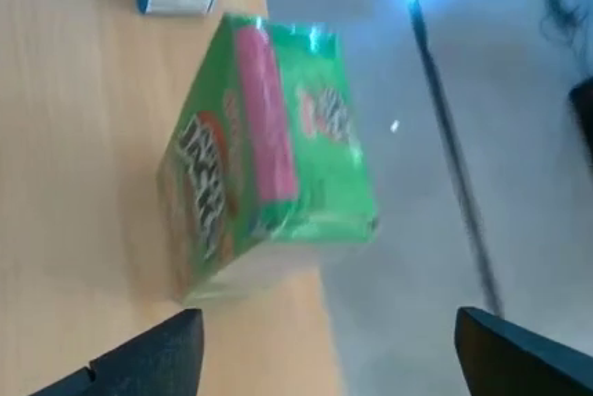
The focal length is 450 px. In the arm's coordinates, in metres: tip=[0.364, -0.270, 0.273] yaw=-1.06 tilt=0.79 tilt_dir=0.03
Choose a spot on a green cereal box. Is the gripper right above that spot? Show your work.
Green cereal box: at (270, 204)
Going straight down, the gripper lands at: (201, 361)
Error right in the image ≈ -0.011 m, after correcting for the viewing angle (in raw pixels, the point is right of the landing spot)
Error up in the image ≈ 0.035 m
Image right, in the arm's axes = (cos(yaw), sin(yaw)) = (cos(-1.06), sin(-1.06)) = (0.489, -0.872)
Image up, in the arm's axes = (-sin(yaw), cos(yaw)) = (0.872, 0.489)
Move = error right * image right + error up * image up = -0.011 * (0.489, -0.872) + 0.035 * (0.872, 0.489) = (0.025, 0.027) m
Target = tip + move = (0.364, -0.270) + (0.025, 0.027) = (0.389, -0.243) m
Distance to move = sqrt(0.025^2 + 0.027^2) = 0.037 m
Lined up (within 0.02 m)? 0.037 >= 0.02, so no
